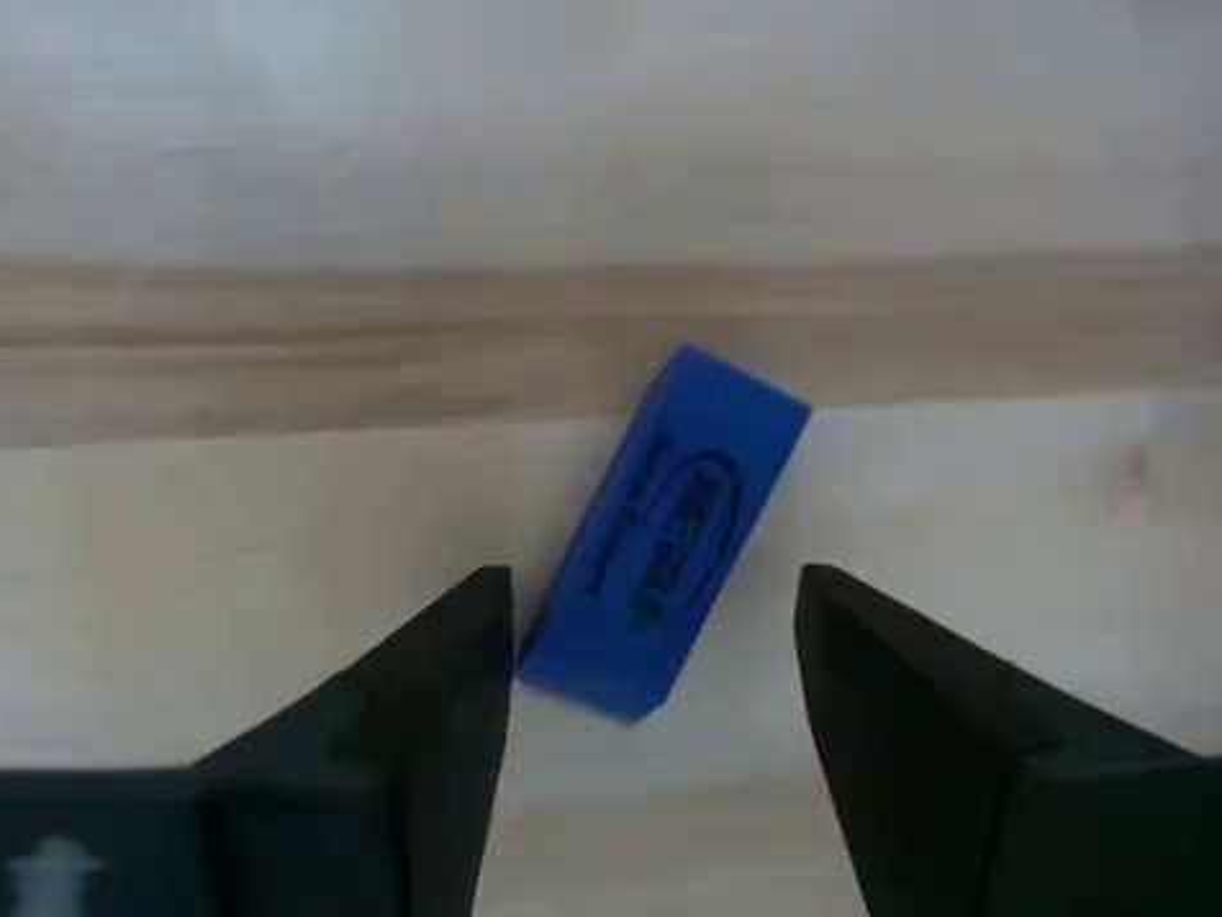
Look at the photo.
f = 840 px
Q1. Give a pixel on a blue eraser, and its distance along the optical axis in inches.
A1. [661, 527], 4.1 inches

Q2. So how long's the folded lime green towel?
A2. This photo doesn't show any folded lime green towel.

